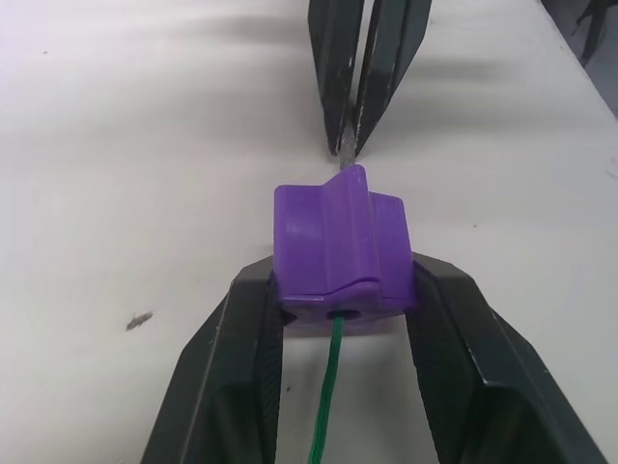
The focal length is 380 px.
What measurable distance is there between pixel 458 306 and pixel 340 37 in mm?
83

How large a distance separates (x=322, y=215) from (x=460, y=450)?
5.3 centimetres

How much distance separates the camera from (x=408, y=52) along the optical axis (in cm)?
11.0

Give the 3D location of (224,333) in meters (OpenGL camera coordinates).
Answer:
(-0.015, -0.017, -0.065)

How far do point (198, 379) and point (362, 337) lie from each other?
0.048 m

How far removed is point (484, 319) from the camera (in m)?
0.066

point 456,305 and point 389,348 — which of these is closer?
point 456,305

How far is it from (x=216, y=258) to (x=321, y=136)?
0.055 m

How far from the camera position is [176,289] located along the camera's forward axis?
10.4cm

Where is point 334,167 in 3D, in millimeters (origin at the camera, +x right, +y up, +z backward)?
(8, 21, -124)

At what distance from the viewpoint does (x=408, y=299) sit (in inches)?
3.14

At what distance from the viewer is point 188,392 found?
5.9cm

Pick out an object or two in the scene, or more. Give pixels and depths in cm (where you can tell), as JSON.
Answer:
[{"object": "purple block", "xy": [339, 241], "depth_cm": 8.2}, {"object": "green lace", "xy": [327, 387]}]

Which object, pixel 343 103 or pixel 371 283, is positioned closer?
pixel 371 283

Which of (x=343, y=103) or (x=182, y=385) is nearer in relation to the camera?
(x=182, y=385)

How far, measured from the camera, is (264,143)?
0.130 m

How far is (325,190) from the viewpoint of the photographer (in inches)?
3.67

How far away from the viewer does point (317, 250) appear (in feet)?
0.276
